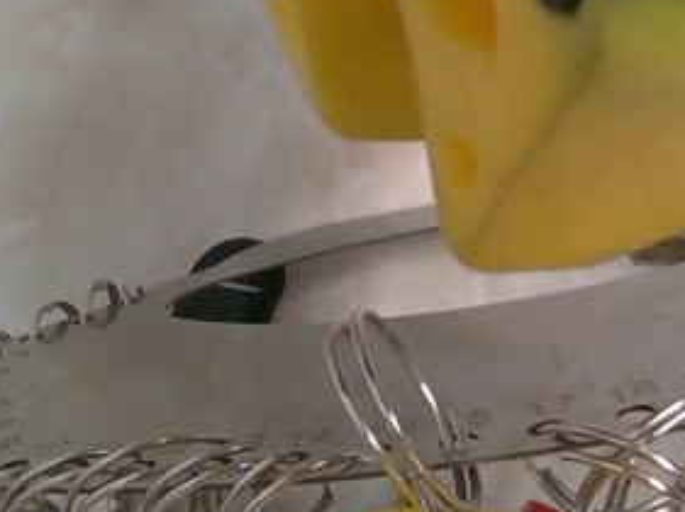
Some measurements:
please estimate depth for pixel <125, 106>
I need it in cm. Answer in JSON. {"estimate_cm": 25}
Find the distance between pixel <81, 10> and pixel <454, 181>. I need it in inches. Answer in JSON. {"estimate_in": 9}
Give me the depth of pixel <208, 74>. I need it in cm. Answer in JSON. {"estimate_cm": 25}
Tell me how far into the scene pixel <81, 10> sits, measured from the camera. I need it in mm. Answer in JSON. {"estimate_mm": 270}
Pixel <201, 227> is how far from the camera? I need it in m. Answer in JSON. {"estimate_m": 0.23}
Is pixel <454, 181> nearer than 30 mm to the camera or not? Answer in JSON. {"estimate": false}
